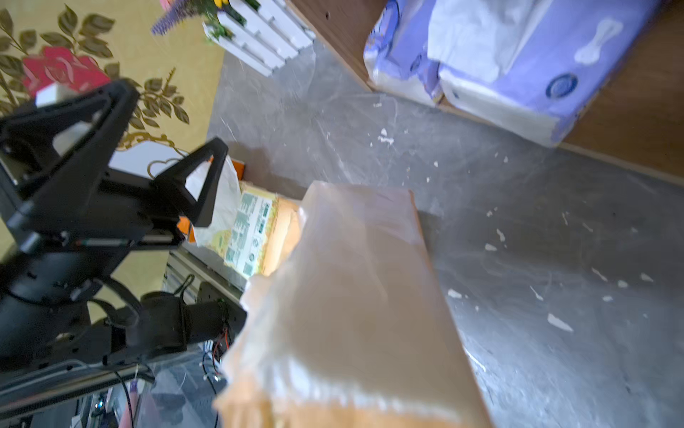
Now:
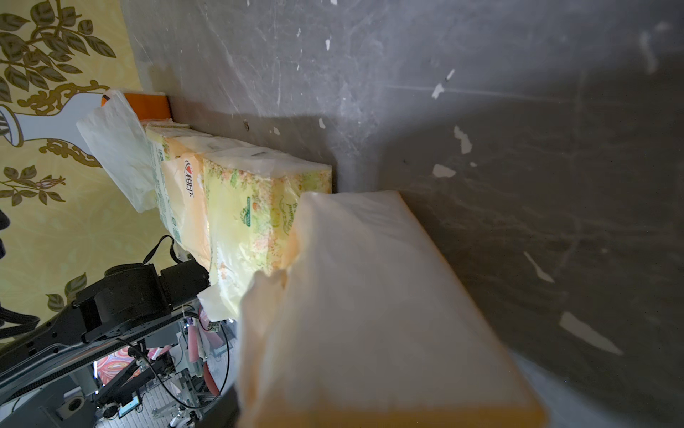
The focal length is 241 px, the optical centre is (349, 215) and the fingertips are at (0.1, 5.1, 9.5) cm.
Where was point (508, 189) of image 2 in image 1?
[522, 258]
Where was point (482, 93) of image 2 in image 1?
[513, 220]
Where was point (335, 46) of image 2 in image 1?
[432, 182]
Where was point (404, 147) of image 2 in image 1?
[469, 234]
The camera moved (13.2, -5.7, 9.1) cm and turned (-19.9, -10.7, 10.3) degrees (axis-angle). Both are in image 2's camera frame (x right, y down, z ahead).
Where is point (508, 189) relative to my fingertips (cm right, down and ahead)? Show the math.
Same point in image 1: (522, 258)
Lens distortion: small
Without the rotation = (522, 258) rotated by (19.9, 10.7, -10.3) degrees = (605, 131)
Disparity in x = 605 − 508 = 97 px
Pixels from centre = 605 − 349 = 256 px
Depth = (focal length × move right − pixels from centre × move ahead) ÷ disparity = (241 × 13.2 − 256 × 9.1) ÷ 97 = (3181.2 − 2329.6) ÷ 97 = 851.6 ÷ 97 = 8.8 cm
Right of the camera = (x − centre x) × depth ÷ focal length = (508 − 349) × 8.8 ÷ 241 = 5.8 cm
Down from the camera = (y − centre y) × depth ÷ focal length = (189 − 215) × 8.8 ÷ 241 = -0.9 cm
Offset = (right, down, depth) − fingertips = (5.8, -0.9, 8.8) − (0.1, 5.1, 9.5) = (5.7, -6.0, -0.7) cm
Would closing now pinch that exact spot? no
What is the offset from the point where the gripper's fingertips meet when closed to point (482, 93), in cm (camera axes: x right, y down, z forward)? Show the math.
Same point in image 1: (513, 220)
Lens distortion: small
Without the rotation = (513, 220) rotated by (19.9, 10.7, -10.3) degrees = (598, 83)
Disparity in x = 598 − 482 = 116 px
Pixels from centre = 598 − 349 = 249 px
Depth = (focal length × move right − pixels from centre × move ahead) ÷ disparity = (241 × 13.2 − 249 × 9.1) ÷ 116 = (3181.2 − 2265.9) ÷ 116 = 915.3 ÷ 116 = 7.9 cm
Right of the camera ≈ 4.3 cm
Down from the camera ≈ -3.7 cm
Offset = (right, down, depth) − fingertips = (4.3, -3.7, 7.9) − (0.1, 5.1, 9.5) = (4.2, -8.8, -1.6) cm
Would closing now pinch that exact spot? no
